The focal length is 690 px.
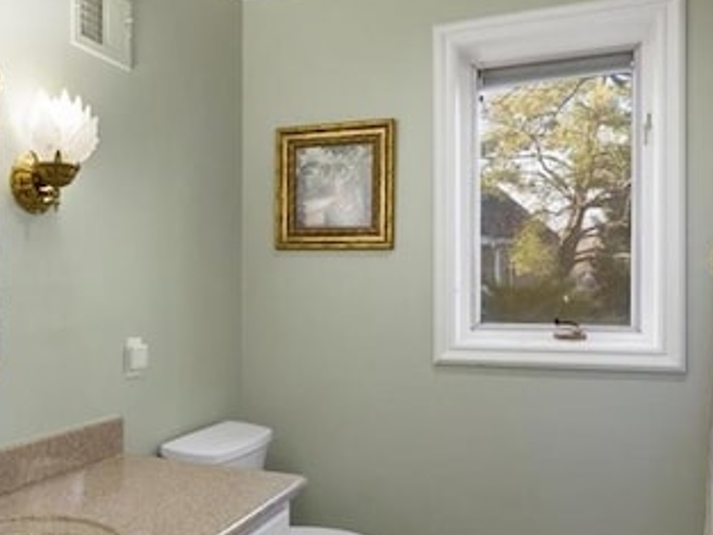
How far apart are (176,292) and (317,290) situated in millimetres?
564

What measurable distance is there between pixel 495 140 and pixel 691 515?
1.38m

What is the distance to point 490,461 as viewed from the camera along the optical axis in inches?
92.2

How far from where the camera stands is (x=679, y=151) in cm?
222

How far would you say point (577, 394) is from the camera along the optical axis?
7.49 feet

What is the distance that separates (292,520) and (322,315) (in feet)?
2.57

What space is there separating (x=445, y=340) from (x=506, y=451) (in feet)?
1.38

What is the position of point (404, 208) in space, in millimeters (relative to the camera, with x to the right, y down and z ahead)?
(156, -198, 2466)

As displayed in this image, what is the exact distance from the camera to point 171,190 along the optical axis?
7.07ft

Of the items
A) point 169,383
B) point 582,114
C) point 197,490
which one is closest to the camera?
point 197,490

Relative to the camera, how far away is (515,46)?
97.8 inches

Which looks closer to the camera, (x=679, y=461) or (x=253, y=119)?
(x=679, y=461)

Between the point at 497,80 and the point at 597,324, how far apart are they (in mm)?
927

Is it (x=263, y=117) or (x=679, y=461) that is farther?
(x=263, y=117)

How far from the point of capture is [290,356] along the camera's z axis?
2549mm

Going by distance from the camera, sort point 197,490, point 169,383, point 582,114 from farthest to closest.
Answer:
point 582,114 > point 169,383 > point 197,490

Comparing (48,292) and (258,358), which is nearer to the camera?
(48,292)

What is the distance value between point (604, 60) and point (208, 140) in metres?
1.36

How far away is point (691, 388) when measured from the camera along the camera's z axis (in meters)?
2.18

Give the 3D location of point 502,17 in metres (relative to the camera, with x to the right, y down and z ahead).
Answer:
(0.46, -0.81, 2.41)

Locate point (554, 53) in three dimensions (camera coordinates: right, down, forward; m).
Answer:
(0.65, -0.71, 2.49)

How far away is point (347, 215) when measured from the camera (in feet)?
8.30

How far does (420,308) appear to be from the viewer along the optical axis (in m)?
2.43
